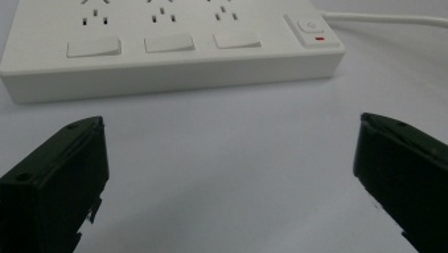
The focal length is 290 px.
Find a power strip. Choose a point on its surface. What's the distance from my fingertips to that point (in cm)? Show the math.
Where the fingertips would meet: at (227, 127), depth ≈ 11.2 cm
Power strip: at (105, 41), depth ≈ 16.7 cm
Forward = object depth - fingertip depth = 16.7 - 11.2 = 5.5 cm
Right of the fingertips ≈ -6.6 cm
Down from the fingertips ≈ -4.7 cm
Total distance = sqrt(forward^2 + right^2 + down^2) = sqrt(5.5^2 + (-6.6)^2 + (-4.7)^2) = 9.8 cm
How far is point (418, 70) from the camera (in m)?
0.226
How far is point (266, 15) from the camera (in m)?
0.207
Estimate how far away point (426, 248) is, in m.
0.069
